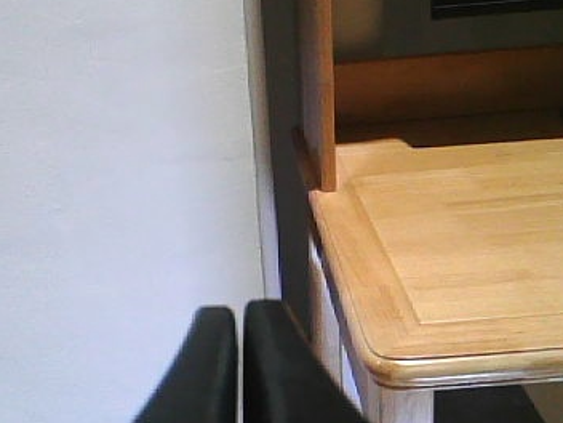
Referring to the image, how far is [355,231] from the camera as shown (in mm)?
711

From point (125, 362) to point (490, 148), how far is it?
18.26 inches

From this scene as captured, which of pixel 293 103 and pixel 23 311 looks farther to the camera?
pixel 293 103

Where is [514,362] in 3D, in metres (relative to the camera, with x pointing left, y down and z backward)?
(-0.148, 0.096, -0.526)

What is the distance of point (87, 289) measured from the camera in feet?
2.735

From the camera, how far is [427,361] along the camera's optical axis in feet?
1.720

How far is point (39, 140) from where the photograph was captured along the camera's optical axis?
767mm

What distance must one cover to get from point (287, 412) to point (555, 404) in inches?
21.60

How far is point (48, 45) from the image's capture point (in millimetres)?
731

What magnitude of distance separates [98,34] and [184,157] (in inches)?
5.76

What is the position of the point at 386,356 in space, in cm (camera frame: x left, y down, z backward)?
(-6.8, 9.4, -53.1)

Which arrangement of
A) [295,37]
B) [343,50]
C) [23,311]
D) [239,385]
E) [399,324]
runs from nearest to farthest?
[239,385] → [399,324] → [23,311] → [295,37] → [343,50]

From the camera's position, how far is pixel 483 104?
3.307 feet

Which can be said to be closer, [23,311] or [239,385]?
[239,385]

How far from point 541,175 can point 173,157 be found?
0.365 metres

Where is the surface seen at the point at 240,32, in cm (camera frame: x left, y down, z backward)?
(3.8, -16.8, -73.6)

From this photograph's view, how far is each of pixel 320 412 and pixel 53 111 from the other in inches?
28.16

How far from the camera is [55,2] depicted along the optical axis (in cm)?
71.6

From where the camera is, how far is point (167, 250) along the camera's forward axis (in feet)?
2.698

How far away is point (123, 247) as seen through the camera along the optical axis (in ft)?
2.685

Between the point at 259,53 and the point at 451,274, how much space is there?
0.287 metres

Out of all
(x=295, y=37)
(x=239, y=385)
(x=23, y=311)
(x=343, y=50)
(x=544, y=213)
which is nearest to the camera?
(x=239, y=385)
